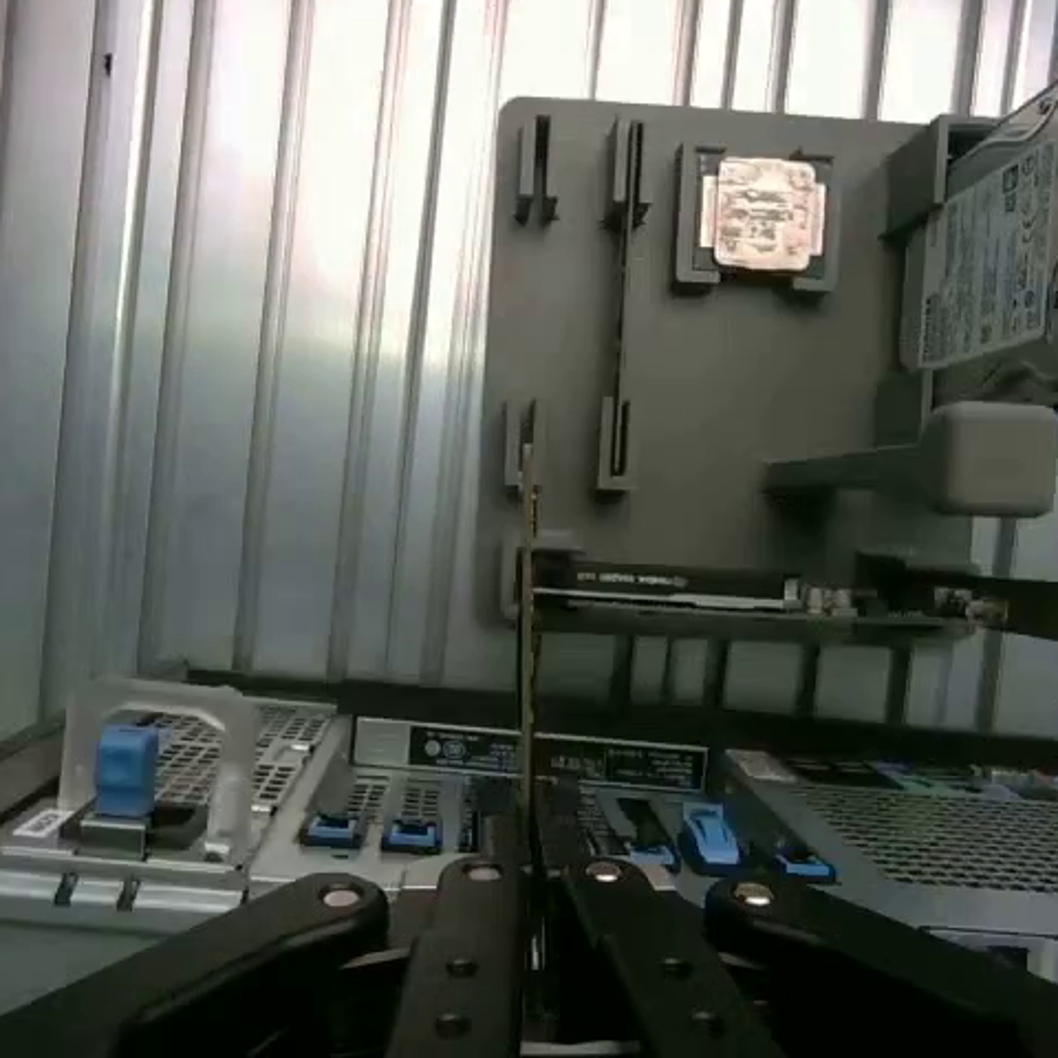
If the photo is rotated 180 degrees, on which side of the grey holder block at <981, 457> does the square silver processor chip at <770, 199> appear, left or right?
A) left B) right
B)
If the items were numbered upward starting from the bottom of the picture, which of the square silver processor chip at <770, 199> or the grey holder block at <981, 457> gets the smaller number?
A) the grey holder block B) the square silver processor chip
A)
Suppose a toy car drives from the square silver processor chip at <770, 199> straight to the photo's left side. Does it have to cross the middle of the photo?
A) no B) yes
B)
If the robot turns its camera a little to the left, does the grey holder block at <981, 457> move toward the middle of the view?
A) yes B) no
B)
